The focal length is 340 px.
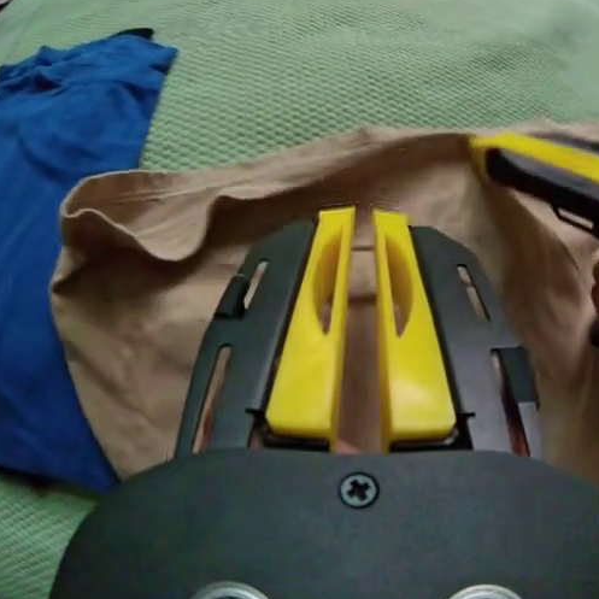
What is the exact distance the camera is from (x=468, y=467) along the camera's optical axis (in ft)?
0.170

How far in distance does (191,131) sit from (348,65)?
0.533 feet

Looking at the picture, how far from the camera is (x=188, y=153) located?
0.249 metres

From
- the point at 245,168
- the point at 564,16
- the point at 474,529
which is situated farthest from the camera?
the point at 564,16

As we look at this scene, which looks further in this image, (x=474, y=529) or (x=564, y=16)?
(x=564, y=16)

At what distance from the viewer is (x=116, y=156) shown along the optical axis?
228 millimetres

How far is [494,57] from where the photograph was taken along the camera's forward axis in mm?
282

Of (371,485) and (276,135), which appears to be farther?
(276,135)

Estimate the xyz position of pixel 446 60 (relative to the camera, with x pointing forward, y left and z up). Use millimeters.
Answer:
(277, -151, 254)

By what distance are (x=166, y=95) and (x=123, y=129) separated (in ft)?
0.187

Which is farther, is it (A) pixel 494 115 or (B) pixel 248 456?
(A) pixel 494 115

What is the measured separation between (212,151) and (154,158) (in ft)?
0.159

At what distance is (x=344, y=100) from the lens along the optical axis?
26.0 centimetres

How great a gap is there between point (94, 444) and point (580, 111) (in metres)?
0.584

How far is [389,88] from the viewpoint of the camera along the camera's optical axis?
0.267 m

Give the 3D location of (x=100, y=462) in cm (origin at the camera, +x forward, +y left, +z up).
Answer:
(20.2, 13.7, -11.3)

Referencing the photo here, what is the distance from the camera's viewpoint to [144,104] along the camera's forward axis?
0.808 feet

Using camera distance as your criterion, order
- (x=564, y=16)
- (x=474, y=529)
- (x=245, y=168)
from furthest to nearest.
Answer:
(x=564, y=16)
(x=245, y=168)
(x=474, y=529)

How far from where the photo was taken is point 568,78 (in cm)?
28.6

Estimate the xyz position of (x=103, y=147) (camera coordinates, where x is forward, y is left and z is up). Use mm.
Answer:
(226, 158, 108)

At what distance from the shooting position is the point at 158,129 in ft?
0.828

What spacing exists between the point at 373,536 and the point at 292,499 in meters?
0.015

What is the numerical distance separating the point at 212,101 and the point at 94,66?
0.431ft
